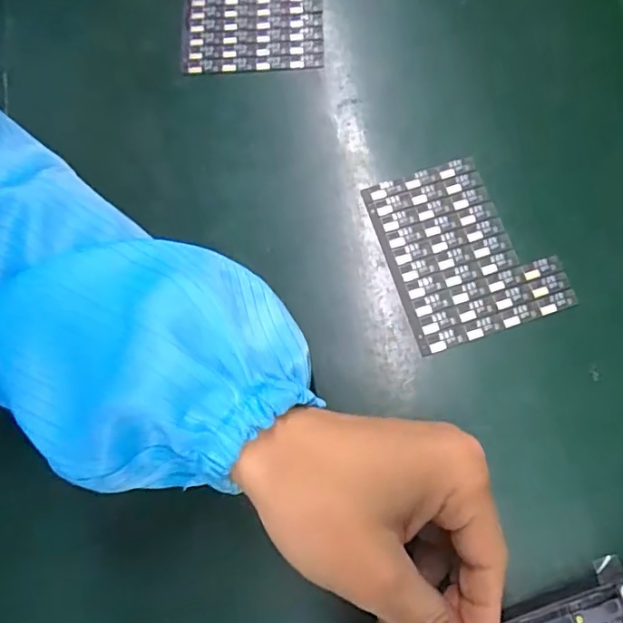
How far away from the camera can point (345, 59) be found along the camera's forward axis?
0.345m

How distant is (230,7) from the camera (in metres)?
0.373

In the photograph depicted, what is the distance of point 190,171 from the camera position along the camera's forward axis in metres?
0.340

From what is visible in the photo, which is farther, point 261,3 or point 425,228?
point 261,3

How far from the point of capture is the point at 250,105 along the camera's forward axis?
0.350 meters

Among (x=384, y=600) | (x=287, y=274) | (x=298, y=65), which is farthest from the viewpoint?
(x=298, y=65)

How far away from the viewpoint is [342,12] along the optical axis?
1.172ft

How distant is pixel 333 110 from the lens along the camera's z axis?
33.5 centimetres

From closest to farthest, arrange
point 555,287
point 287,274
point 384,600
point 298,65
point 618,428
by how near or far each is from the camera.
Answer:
point 384,600 → point 618,428 → point 555,287 → point 287,274 → point 298,65

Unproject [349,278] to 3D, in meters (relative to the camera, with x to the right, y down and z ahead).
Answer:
(0.021, -0.017, 0.298)

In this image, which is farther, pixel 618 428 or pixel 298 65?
pixel 298 65

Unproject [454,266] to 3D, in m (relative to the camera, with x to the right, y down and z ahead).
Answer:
(0.076, -0.024, 0.292)

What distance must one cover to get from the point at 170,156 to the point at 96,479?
19.9 cm

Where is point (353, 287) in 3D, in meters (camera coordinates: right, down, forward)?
(0.023, -0.013, 0.296)

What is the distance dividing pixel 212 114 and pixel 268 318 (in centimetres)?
16.2

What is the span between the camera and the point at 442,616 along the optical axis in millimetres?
193

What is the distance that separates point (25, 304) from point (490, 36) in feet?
0.969

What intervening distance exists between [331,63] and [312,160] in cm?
6.5

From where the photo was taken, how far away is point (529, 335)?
272 millimetres

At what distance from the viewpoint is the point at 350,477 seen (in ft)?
0.631

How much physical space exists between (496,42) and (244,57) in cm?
15.2

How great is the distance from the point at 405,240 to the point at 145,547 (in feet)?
0.639

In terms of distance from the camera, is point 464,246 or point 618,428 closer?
point 618,428
